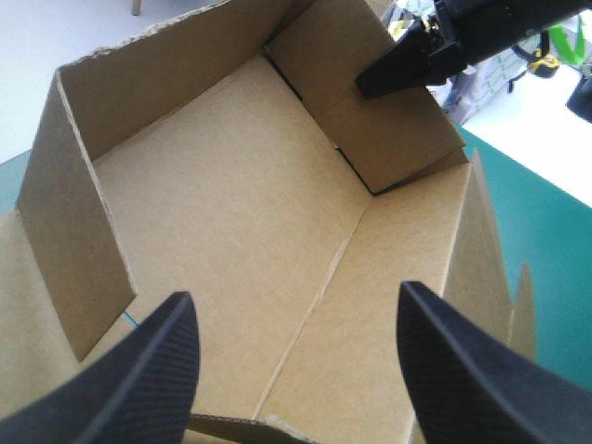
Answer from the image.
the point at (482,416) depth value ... 7.3 cm
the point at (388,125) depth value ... 41.0 cm
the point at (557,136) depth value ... 85.0 cm
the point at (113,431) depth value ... 6.9 cm
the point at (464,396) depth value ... 8.0 cm
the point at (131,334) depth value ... 9.6 cm
